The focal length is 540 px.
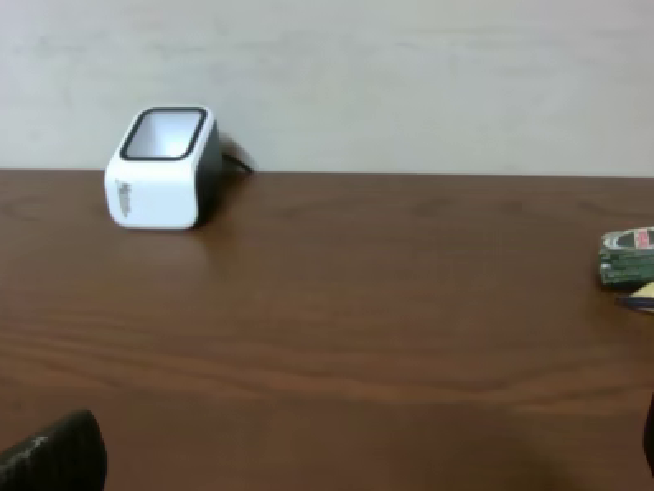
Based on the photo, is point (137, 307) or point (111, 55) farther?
point (111, 55)

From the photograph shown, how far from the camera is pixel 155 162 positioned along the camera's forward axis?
0.498 m

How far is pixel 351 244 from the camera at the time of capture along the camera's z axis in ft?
1.567

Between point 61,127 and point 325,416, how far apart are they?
517mm

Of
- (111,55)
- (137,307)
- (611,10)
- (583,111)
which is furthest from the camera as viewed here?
(111,55)

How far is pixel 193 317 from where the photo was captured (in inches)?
15.76

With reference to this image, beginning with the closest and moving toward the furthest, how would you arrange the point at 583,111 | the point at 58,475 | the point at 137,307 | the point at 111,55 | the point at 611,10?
the point at 58,475
the point at 137,307
the point at 611,10
the point at 583,111
the point at 111,55

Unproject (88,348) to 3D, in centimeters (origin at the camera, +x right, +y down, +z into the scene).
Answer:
(-16.4, 7.1, 37.8)

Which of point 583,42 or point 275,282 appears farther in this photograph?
point 583,42

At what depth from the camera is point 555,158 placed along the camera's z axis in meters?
0.569

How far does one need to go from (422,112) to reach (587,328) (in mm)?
299

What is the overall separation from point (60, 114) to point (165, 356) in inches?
16.15

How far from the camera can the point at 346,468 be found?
0.917ft

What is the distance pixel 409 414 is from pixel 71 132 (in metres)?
0.541

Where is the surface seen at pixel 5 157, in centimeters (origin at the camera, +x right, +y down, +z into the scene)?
(-39.5, -10.9, 68.2)

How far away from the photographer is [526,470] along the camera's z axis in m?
0.270

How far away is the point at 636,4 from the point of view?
19.14 inches

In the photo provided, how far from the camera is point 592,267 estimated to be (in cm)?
42.4

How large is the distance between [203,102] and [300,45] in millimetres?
130

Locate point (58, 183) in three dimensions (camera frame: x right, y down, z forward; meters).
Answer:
(-0.308, -0.071, 0.634)

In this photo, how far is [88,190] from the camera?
616mm

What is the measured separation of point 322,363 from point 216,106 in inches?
14.32

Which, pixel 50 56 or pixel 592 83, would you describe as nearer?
pixel 592 83
